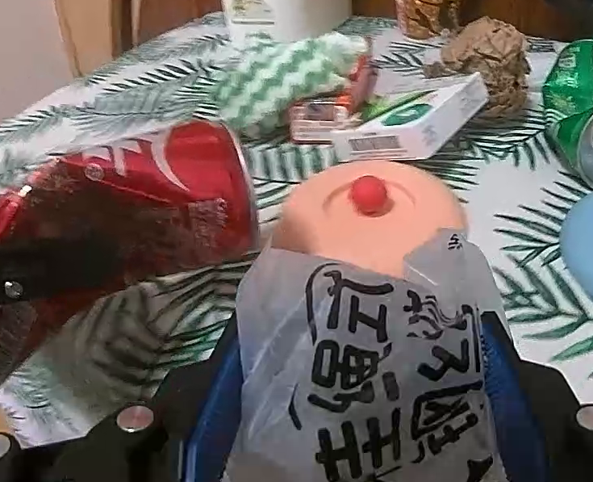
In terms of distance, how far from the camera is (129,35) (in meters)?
1.050

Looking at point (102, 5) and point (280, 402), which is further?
point (102, 5)

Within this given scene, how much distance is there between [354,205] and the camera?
0.246 meters

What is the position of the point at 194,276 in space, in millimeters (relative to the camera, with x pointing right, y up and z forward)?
(-50, -18, 239)

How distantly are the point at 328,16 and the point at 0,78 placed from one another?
1745 mm

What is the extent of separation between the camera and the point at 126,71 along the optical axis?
0.497 m

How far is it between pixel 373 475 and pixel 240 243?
4.29 inches

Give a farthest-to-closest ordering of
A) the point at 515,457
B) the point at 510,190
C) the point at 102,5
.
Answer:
1. the point at 102,5
2. the point at 510,190
3. the point at 515,457

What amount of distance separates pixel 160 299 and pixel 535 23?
46.3 centimetres

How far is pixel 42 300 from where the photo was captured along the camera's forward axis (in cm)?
13.5

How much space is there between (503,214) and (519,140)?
0.272 ft

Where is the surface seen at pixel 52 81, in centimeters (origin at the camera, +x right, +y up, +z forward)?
(-105.8, 64.4, 185.6)

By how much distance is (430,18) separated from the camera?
0.433 m

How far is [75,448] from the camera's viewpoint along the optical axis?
0.077 metres

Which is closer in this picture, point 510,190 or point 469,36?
point 510,190

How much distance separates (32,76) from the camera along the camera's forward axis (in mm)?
1774

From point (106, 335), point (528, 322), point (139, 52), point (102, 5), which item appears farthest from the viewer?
point (102, 5)

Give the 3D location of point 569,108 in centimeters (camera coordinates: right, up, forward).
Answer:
(17.6, 8.5, 28.0)

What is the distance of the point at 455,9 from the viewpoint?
43.1 cm

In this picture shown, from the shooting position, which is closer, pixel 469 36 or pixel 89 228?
pixel 89 228

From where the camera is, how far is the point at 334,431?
0.085 metres

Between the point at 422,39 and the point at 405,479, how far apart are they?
452mm
